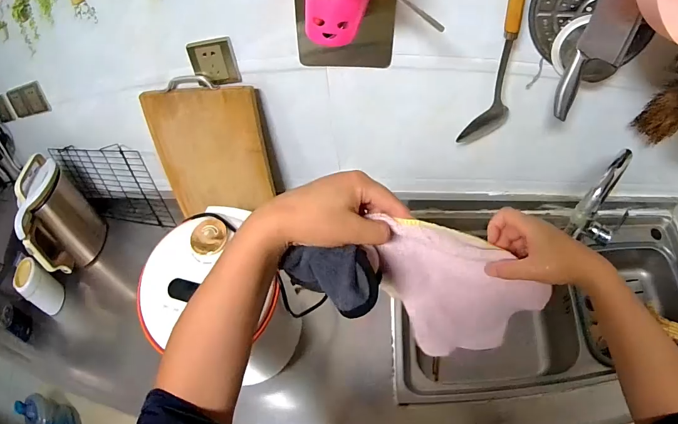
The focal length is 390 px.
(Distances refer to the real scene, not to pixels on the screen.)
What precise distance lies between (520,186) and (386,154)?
0.303 metres

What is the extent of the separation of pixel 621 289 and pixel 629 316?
0.031 metres

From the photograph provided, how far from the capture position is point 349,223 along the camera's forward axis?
327 millimetres

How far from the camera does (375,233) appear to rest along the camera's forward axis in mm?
335

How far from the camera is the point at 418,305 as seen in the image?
1.450ft

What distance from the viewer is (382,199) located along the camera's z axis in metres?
0.345

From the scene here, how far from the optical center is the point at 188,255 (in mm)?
575

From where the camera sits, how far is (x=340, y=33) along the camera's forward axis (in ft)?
1.561

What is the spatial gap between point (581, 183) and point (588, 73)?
1.145 feet

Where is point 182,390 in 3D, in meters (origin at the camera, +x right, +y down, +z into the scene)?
(-0.148, 0.152, 0.296)

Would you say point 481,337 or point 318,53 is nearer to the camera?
point 481,337

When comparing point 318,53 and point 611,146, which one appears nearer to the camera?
point 318,53

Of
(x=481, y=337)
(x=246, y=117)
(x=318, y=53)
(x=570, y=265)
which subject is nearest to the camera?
(x=570, y=265)

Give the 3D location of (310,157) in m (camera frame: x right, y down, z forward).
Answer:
(-0.057, -0.106, 0.759)

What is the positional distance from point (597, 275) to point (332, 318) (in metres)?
0.575

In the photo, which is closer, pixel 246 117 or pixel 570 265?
pixel 570 265

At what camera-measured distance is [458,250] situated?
37.4cm

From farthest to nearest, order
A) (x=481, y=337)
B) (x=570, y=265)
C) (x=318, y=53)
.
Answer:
(x=318, y=53), (x=481, y=337), (x=570, y=265)

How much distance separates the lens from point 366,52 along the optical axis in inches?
22.16

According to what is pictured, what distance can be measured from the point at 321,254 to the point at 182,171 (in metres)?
0.526

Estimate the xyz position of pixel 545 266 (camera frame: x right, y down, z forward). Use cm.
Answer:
(21.2, 5.9, 35.8)

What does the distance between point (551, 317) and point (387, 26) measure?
739 millimetres

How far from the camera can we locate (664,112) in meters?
0.475
